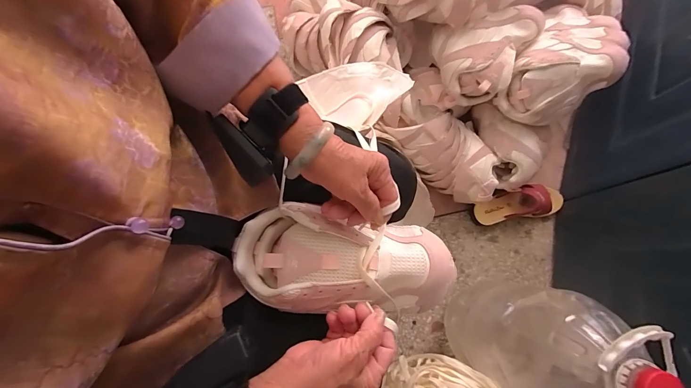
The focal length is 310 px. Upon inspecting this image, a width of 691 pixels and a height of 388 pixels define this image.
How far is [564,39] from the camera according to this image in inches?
24.88

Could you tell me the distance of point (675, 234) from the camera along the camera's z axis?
19.57 inches

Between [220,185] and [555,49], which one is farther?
[555,49]

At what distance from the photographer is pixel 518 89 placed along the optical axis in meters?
0.64

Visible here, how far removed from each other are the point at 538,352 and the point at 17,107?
1.918ft

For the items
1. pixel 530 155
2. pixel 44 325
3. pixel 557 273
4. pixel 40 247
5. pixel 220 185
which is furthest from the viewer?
pixel 557 273

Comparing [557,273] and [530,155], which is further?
[557,273]

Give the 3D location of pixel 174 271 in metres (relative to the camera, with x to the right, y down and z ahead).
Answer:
(-0.155, 0.071, 0.284)

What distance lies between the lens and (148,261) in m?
0.21

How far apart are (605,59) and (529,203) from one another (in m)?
0.34

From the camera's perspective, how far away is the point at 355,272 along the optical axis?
337 millimetres

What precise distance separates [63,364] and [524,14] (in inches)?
32.57

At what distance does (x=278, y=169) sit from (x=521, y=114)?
22.47 inches

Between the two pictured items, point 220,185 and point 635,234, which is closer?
point 220,185

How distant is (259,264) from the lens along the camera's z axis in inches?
14.51

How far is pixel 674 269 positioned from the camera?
48.5 centimetres

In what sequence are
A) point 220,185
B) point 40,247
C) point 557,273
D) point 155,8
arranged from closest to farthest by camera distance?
point 40,247
point 155,8
point 220,185
point 557,273

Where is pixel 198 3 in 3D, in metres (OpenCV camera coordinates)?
(-0.113, -0.147, 0.242)

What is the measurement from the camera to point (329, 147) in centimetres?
28.5

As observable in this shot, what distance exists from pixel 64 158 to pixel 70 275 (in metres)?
0.07

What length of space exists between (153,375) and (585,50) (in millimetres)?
869

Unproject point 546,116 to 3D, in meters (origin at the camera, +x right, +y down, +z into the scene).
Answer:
(0.409, -0.159, 0.640)

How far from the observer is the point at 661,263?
1.673 ft
